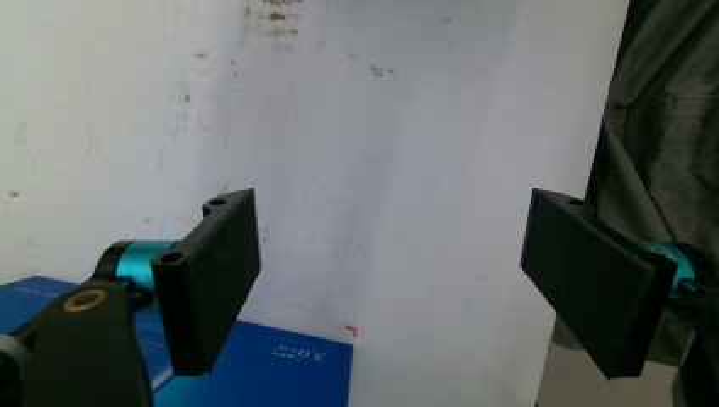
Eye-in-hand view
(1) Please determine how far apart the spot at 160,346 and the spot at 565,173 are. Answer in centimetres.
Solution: about 28.9 cm
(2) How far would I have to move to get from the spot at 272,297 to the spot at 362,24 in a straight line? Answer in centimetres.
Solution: about 20.7 cm
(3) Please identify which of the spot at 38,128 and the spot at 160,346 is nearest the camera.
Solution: the spot at 160,346
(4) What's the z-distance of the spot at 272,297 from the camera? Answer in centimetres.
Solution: about 27.2 cm
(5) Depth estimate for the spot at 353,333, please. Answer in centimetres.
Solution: about 27.3 cm
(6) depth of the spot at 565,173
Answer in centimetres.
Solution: about 26.2 cm
